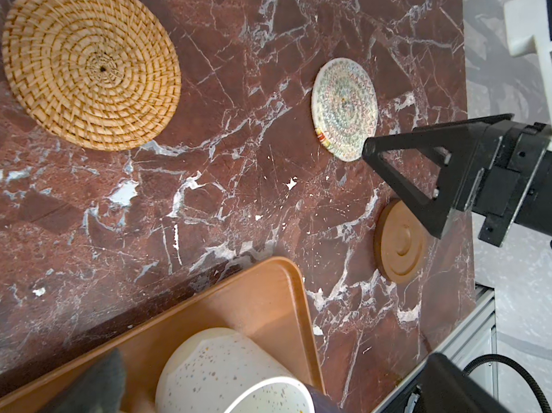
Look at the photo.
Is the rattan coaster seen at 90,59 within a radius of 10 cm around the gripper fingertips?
No.
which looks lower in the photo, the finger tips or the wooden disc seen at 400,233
The finger tips.
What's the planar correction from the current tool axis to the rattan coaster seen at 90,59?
4.7 in left; 2.8 in up.
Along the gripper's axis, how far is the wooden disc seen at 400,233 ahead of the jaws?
11.5 in.
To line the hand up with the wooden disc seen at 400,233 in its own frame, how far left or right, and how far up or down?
7.0 in right; 5.7 in down.
